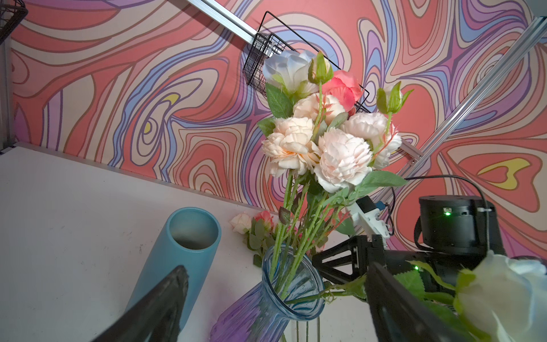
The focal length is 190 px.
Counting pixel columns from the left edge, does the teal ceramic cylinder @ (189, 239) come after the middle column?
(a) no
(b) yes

(a)

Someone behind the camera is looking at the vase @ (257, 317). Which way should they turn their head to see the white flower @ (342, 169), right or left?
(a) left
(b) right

(b)

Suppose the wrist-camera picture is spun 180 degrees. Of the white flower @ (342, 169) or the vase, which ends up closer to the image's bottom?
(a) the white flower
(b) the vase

(a)

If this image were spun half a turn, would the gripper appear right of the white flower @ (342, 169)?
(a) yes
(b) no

(a)

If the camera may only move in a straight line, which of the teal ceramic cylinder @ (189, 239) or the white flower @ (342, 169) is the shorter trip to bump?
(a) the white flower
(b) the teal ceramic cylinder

(a)

